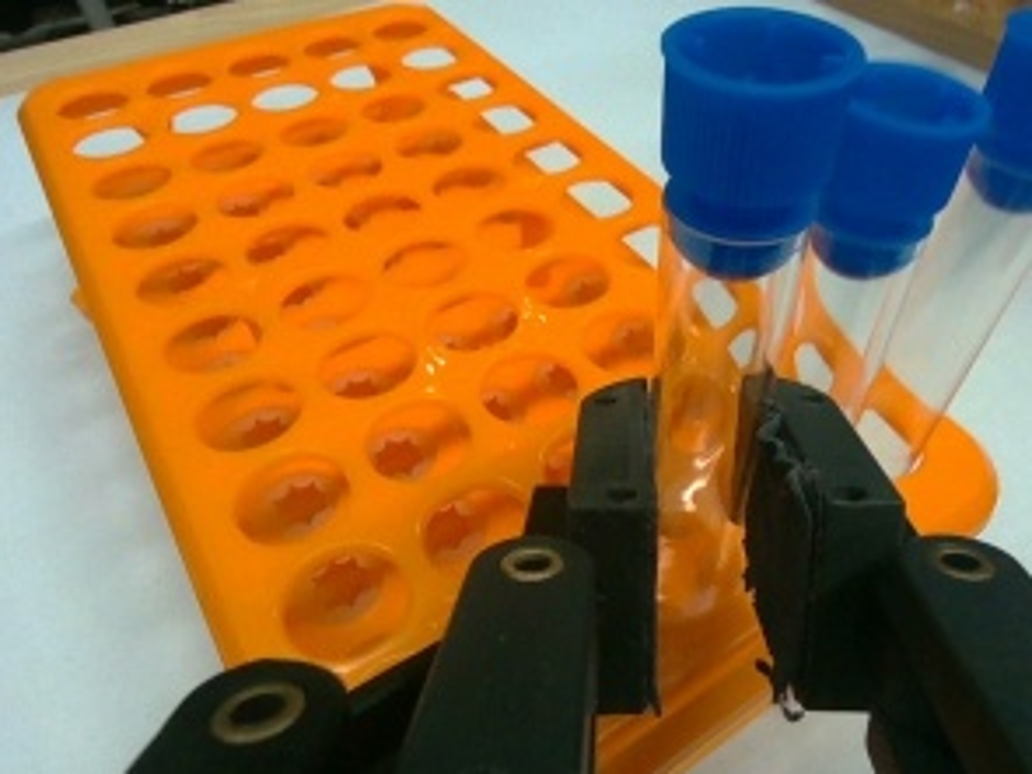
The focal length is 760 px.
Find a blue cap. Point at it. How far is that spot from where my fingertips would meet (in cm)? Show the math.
Where the fingertips would meet: at (694, 472), depth ≈ 11.4 cm
Blue cap: at (760, 61), depth ≈ 6.3 cm
Forward = object depth - fingertip depth = 6.3 - 11.4 = -5.1 cm
Right of the fingertips ≈ 0.1 cm
Down from the fingertips ≈ -3.7 cm
Distance = sqrt(forward^2 + right^2 + down^2) = sqrt((-5.1)^2 + 0.1^2 + (-3.7)^2) = 6.3 cm
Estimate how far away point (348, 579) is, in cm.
11.9
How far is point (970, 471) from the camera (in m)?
0.133
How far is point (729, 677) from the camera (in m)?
0.097
